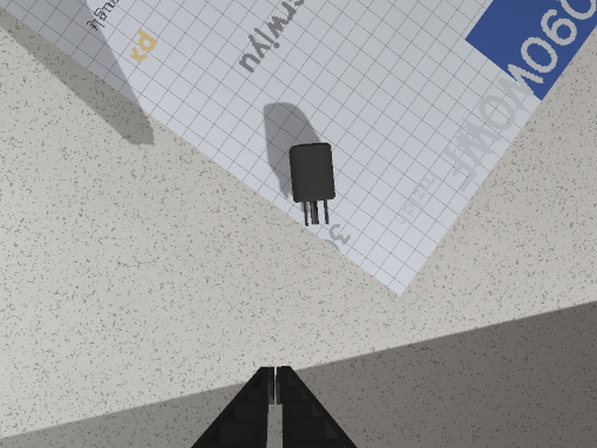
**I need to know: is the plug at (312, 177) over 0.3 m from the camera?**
no

